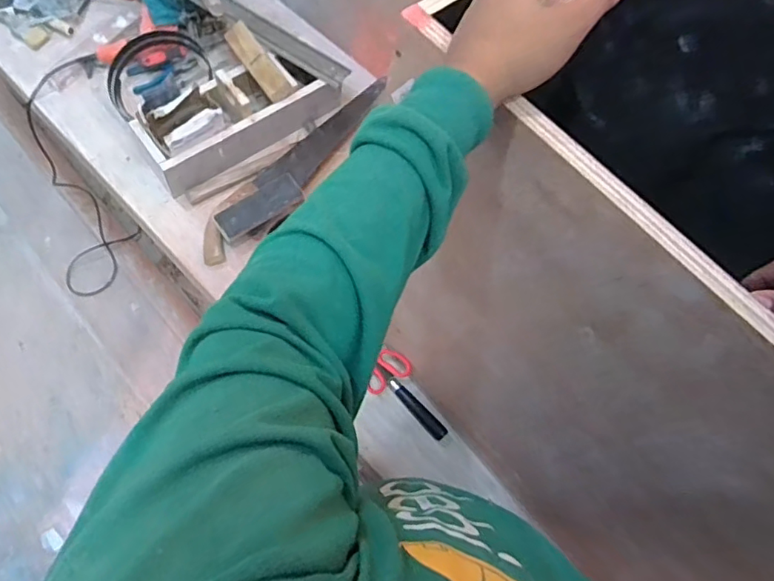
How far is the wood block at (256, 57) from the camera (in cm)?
109.6
